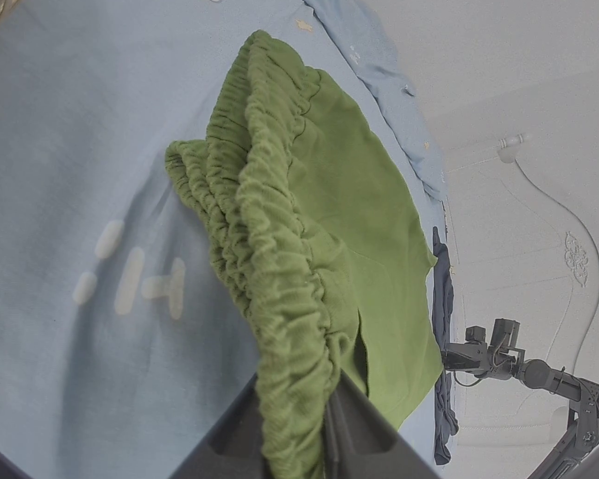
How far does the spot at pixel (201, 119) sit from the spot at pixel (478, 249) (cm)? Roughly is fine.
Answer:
116 cm
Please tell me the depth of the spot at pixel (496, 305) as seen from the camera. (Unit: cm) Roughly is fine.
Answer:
77 cm
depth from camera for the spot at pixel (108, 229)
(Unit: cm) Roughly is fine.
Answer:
8 cm
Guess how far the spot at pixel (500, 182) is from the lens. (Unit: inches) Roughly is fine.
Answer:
37 in
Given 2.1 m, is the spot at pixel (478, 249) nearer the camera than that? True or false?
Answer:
true
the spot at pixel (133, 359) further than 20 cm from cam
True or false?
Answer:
false
